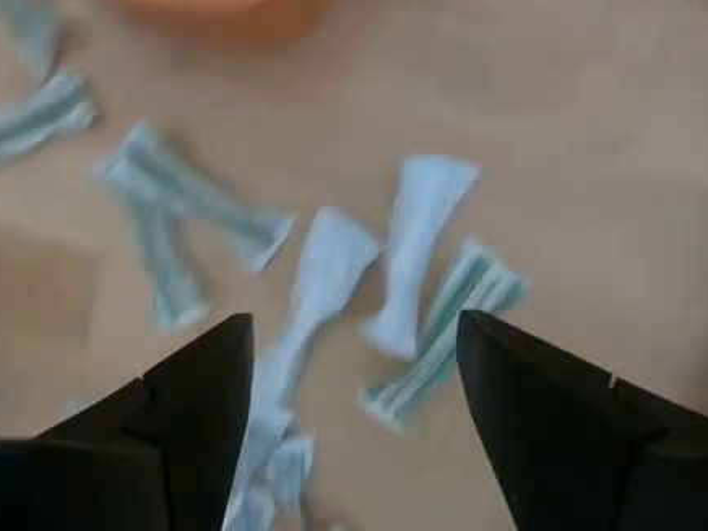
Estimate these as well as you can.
If the green-and-white adhesive bandage packet at <483, 286> switched sides relative to the gripper, would it end up on the camera's right? Answer in JSON.
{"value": "no"}

If a banner gradually covered the image from the top down, which of the green-and-white adhesive bandage packet at <483, 286> or the small white packet at <439, 176> would be hidden first? Answer in JSON.
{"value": "the small white packet"}

